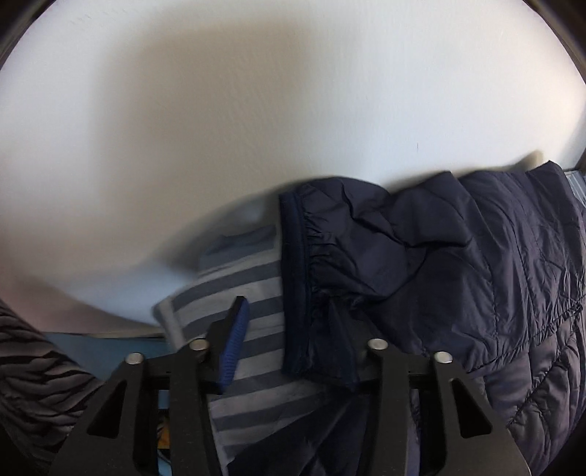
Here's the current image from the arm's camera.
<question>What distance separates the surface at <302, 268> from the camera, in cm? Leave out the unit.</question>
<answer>11.9</answer>
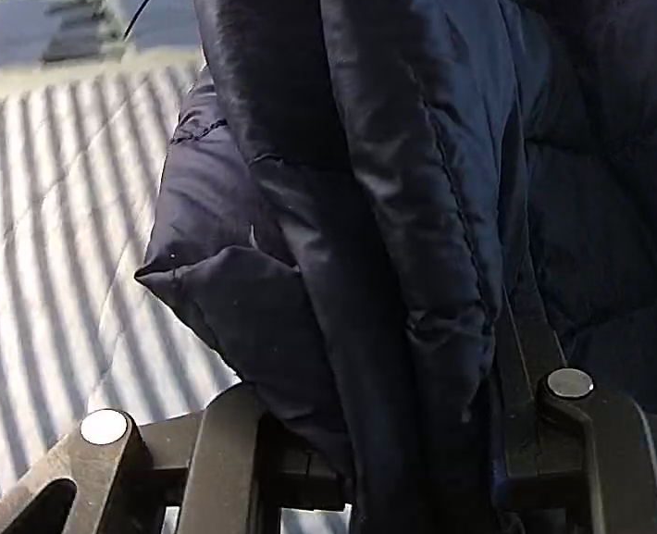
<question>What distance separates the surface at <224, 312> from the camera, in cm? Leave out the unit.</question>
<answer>8.1</answer>
